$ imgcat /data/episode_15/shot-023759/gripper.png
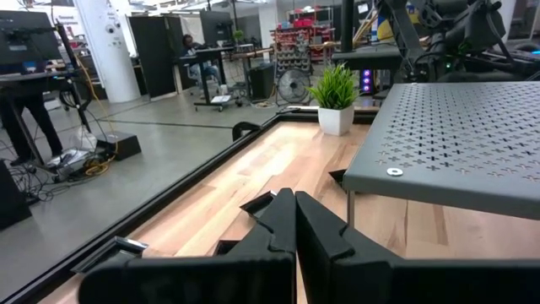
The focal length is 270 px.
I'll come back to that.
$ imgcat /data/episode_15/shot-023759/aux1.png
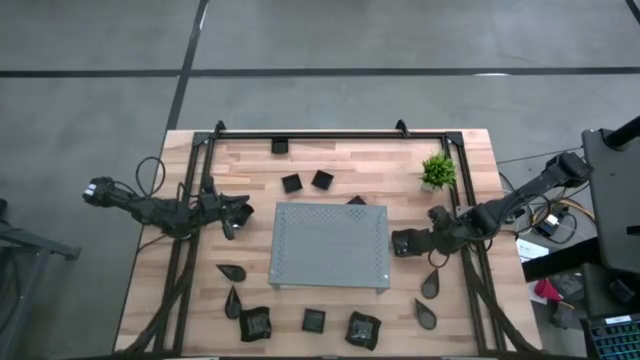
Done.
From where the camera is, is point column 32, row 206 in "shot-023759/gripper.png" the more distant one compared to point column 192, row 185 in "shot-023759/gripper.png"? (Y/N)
Y.
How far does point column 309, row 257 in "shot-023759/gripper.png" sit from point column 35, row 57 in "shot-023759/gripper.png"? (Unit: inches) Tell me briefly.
Estimated: 129.6 in.
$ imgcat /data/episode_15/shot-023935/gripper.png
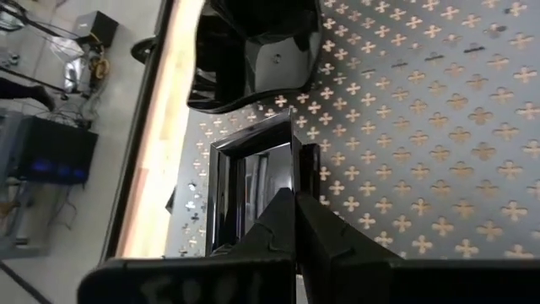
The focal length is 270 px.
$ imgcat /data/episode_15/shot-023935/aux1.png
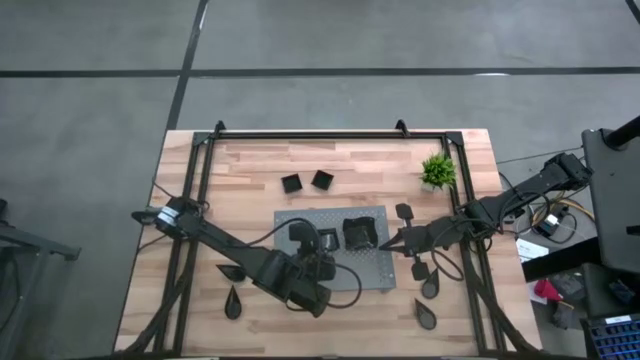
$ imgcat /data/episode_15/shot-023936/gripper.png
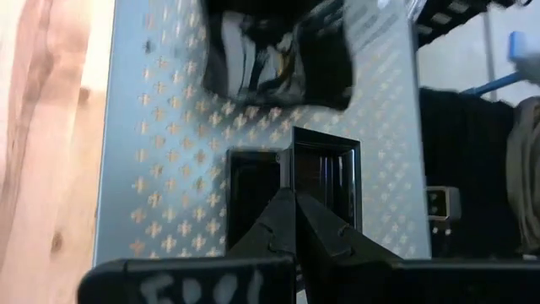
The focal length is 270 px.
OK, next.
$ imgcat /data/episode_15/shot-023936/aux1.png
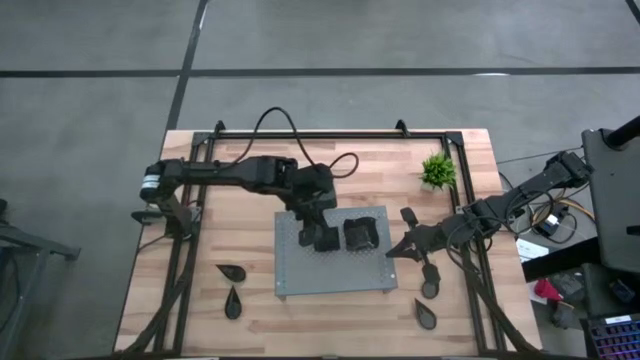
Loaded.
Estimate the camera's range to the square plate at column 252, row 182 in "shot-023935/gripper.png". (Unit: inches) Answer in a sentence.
The depth is 6.1 in.
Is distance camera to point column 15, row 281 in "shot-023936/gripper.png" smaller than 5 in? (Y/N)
N.
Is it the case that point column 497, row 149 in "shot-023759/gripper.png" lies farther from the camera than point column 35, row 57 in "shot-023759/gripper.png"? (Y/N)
N.
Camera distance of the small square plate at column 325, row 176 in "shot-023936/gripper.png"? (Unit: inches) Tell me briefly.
Maybe 5.0 in.
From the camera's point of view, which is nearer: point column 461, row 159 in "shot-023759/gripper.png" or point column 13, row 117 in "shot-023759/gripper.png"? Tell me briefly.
Should be point column 461, row 159 in "shot-023759/gripper.png".
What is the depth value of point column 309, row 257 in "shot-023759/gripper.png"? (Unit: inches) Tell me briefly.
3.2 in.
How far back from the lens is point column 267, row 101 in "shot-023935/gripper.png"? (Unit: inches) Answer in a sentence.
Point column 267, row 101 in "shot-023935/gripper.png" sits about 7.4 in away.
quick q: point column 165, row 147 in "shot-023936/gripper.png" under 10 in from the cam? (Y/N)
Y.
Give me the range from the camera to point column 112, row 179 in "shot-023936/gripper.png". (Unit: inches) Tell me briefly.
5.6 in, roughly.
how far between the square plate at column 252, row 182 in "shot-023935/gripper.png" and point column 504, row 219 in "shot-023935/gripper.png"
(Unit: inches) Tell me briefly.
Just about 4.6 in.
